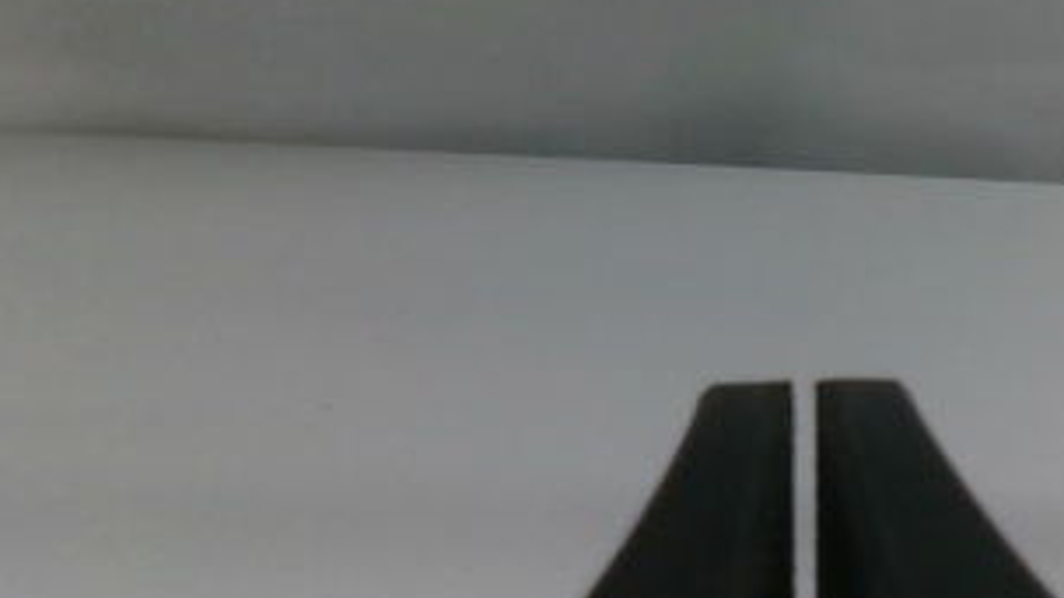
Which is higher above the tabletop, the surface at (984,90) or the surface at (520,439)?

surface at (984,90)

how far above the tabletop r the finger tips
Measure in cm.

19.1

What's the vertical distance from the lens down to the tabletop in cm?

26.6

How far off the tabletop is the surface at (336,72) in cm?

2.2

